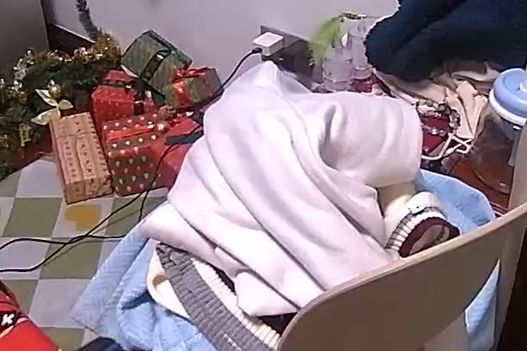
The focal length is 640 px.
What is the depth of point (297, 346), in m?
0.348
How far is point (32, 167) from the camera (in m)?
1.407
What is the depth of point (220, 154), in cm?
47.8
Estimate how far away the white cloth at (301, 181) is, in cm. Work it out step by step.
Real size ≈ 17.2 cm
Opposite edges: (236, 292), (354, 93)
Apparent size = √((354 - 236)² + (292 - 93)²) = 231 px
Distance = focal length · real size / apparent size = 640 · 17.2 / 231 = 47.7 cm
